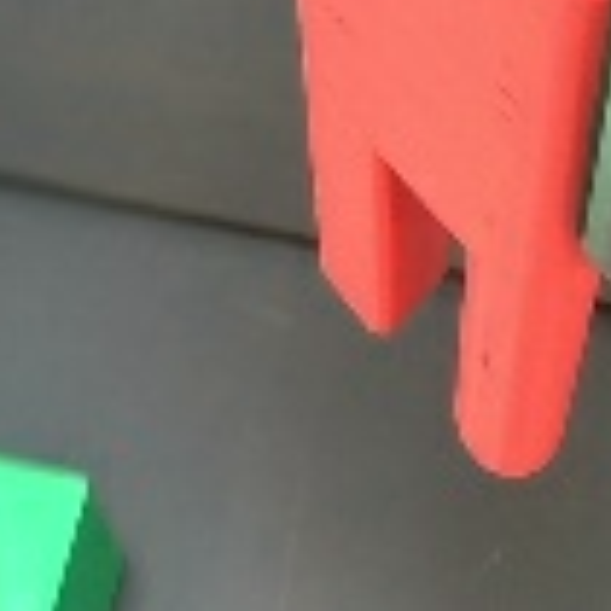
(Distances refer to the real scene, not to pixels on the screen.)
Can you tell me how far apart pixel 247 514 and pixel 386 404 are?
6.4cm

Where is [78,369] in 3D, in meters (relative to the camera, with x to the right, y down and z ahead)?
(-0.092, 0.019, 0.389)

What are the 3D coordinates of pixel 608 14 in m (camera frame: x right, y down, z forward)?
(0.037, -0.027, 0.106)

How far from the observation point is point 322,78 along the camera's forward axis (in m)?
0.16

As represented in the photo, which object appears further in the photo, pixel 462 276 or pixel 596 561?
pixel 462 276

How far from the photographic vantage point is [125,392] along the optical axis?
0.38 metres

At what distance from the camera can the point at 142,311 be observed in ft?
1.30

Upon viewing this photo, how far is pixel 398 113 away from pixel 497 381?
0.04 metres

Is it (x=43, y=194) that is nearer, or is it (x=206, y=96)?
(x=206, y=96)

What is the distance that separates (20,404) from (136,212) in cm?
8.0

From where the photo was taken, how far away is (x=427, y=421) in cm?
36.5

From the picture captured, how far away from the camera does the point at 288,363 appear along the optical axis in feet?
1.25

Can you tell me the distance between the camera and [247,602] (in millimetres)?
342

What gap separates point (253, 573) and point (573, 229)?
0.768 ft

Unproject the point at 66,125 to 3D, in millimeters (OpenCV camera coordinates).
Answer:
(-104, -60, 412)

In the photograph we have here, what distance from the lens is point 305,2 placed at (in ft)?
0.51

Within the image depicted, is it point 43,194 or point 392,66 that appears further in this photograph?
point 43,194

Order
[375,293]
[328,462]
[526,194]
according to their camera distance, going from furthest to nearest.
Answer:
[328,462] > [375,293] > [526,194]

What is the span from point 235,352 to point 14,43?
14.3 cm

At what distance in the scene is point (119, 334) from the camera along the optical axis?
39.3 cm

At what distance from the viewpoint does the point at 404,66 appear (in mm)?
140

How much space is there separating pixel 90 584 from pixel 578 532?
0.18 meters

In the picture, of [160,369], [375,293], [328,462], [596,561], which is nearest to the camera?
[375,293]
